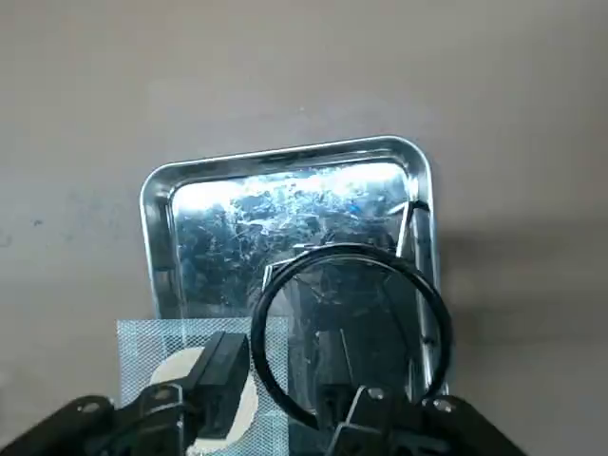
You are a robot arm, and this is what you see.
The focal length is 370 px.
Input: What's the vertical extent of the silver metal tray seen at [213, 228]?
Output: I'd say 0.7 inches.
